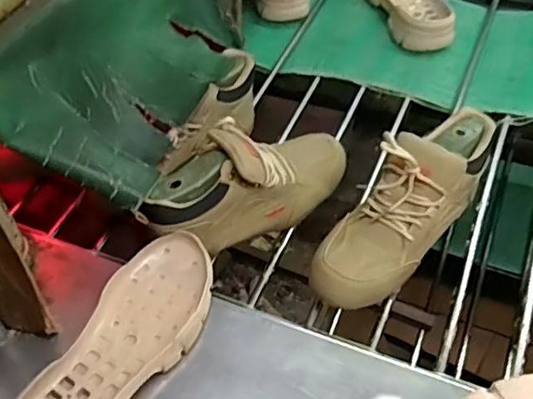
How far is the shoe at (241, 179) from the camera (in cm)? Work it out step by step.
Opposite edges: (207, 253), (333, 137)
True size across the line of sight ≈ 20.0 cm
Size in the image = √((333 - 207)² + (253 - 137)²) = 171 px
Focal length ≈ 560 px
Distance = focal length · true size / size in the image = 560 · 20.0 / 171 = 65.5 cm
